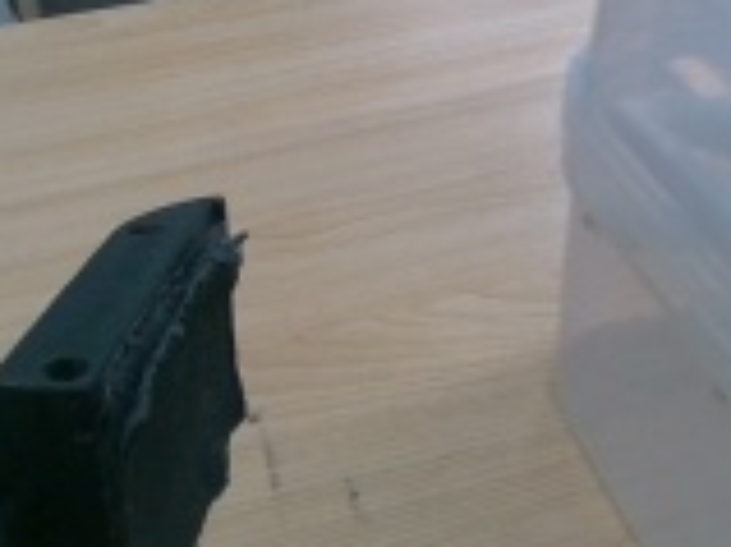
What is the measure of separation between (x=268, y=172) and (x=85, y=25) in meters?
0.147

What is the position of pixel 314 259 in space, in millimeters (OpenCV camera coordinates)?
(-18, -5, 362)

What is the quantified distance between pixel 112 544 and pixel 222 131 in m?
0.355

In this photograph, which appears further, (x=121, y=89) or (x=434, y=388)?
(x=121, y=89)

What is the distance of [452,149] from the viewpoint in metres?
0.406

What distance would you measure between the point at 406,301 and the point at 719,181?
0.160m

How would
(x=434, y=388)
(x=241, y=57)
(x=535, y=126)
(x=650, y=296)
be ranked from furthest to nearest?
(x=241, y=57)
(x=535, y=126)
(x=434, y=388)
(x=650, y=296)

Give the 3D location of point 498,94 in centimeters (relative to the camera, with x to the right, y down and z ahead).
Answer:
(5.9, -7.9, 43.1)

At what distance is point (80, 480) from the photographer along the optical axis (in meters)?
0.072

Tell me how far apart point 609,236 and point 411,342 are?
11.6 centimetres

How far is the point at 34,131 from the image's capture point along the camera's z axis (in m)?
0.420

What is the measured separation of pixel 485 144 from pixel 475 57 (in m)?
0.065

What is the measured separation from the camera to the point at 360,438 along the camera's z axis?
308 millimetres

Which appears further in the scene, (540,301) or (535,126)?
(535,126)

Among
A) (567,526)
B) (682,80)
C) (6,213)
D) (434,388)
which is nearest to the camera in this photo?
(682,80)

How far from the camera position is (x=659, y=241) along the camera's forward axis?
0.216 meters

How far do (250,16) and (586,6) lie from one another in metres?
0.165

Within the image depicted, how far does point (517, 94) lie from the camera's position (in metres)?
0.431

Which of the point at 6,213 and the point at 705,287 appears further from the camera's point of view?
the point at 6,213

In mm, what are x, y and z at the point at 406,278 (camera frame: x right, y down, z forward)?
(15, 1, 355)

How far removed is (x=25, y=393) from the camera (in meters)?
0.070

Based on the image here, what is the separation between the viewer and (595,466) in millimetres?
291

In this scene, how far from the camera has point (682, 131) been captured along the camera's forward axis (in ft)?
0.679
